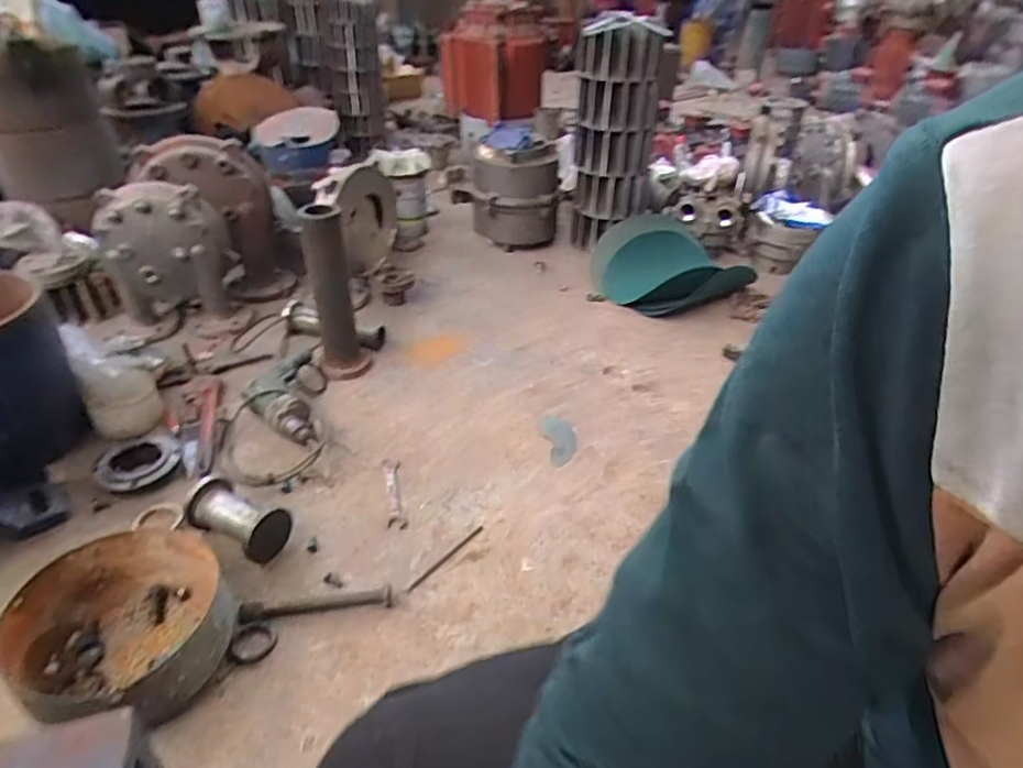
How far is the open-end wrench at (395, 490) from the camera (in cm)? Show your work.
Edge pixels: (393, 461), (397, 527)
Actual size across the line of sight ≈ 11.9 cm
Apparent size = √((397 - 393)² + (527 - 461)²) = 66 px
Focal length ≈ 630 px
Distance = focal length × actual size / apparent size = 630 × 11.9 / 66 = 113.6 cm
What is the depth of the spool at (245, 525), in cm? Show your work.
Edge pixels: (188, 493), (286, 543)
Actual size across the line of sight ≈ 17.8 cm
Apparent size = √((286 - 188)² + (543 - 493)²) = 110 px
Distance = focal length × actual size / apparent size = 630 × 17.8 / 110 = 101.9 cm
